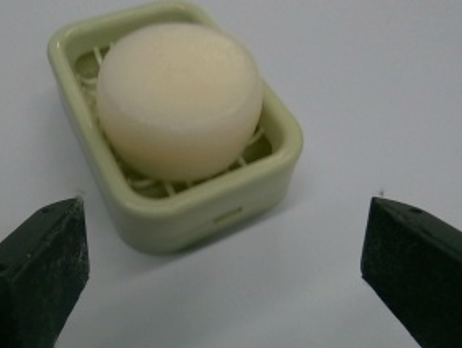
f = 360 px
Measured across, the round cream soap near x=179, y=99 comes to 7 cm.
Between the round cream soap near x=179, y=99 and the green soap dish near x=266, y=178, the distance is 5 cm.
